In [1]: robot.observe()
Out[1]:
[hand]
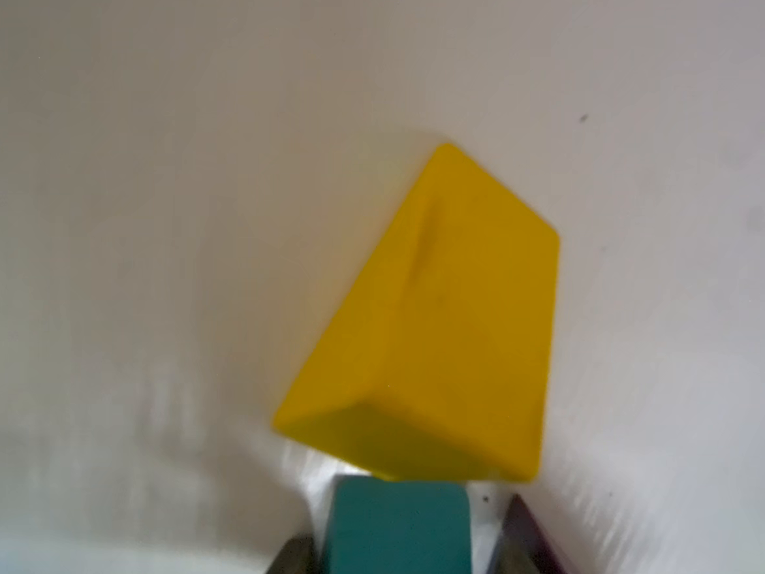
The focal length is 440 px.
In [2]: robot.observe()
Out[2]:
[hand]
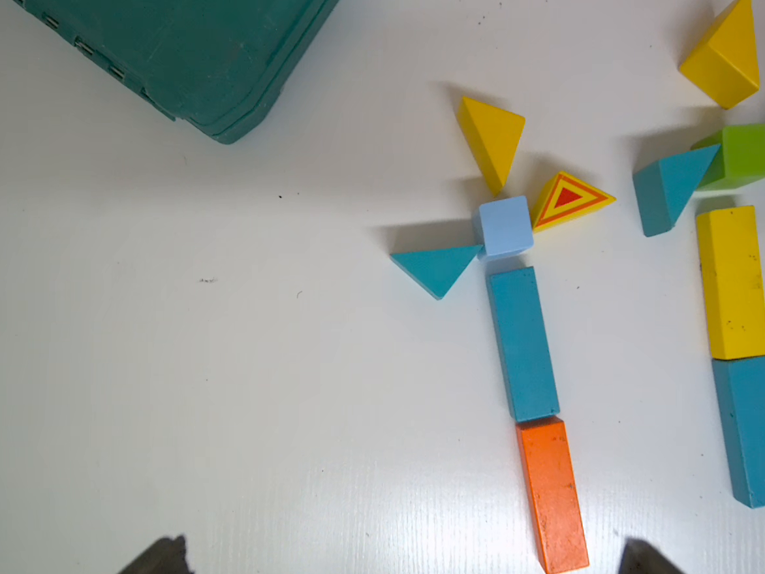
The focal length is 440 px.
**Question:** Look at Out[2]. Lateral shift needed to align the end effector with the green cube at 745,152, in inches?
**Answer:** Right 8.2 inches

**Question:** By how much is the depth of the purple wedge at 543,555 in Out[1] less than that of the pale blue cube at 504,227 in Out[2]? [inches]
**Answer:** 6.8 inches

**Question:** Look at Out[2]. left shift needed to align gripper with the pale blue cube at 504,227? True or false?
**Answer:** False

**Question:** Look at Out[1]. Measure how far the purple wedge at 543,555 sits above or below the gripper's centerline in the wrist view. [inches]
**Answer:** Up 0.2 inches

